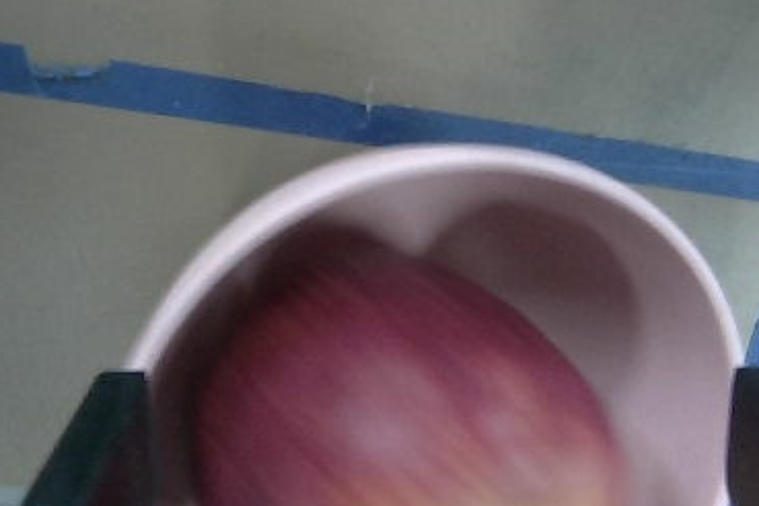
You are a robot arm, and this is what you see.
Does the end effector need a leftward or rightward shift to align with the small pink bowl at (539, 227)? right
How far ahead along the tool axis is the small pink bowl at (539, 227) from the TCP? about 51 millimeters
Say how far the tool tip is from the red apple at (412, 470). about 12 millimeters
